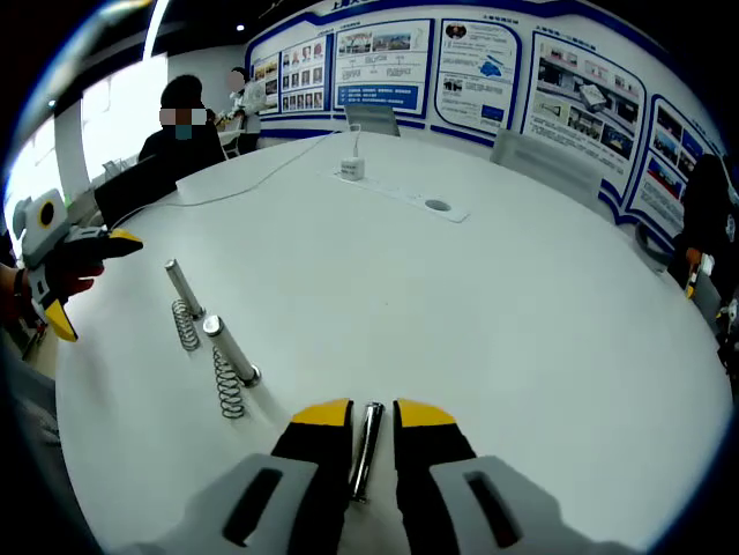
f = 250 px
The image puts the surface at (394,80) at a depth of 65.6 inches.
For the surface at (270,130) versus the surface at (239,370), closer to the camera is the surface at (239,370).
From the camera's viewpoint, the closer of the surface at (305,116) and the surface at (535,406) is the surface at (535,406).
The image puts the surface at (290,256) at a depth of 9.3 inches.
